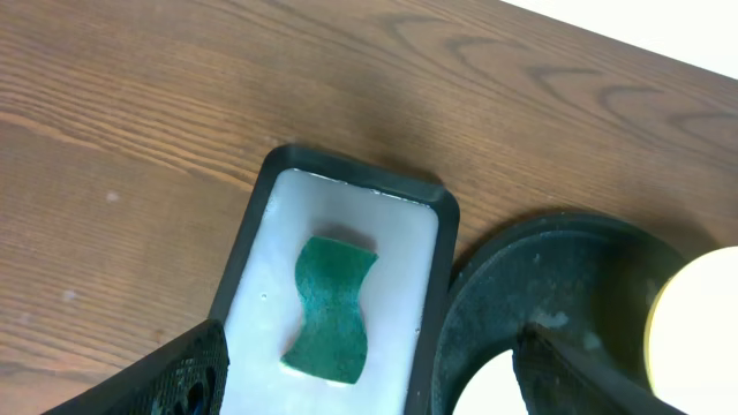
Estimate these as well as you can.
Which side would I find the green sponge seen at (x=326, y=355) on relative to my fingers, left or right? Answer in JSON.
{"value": "left"}
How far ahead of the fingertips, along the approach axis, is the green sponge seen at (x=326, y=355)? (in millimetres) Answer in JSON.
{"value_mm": 150}
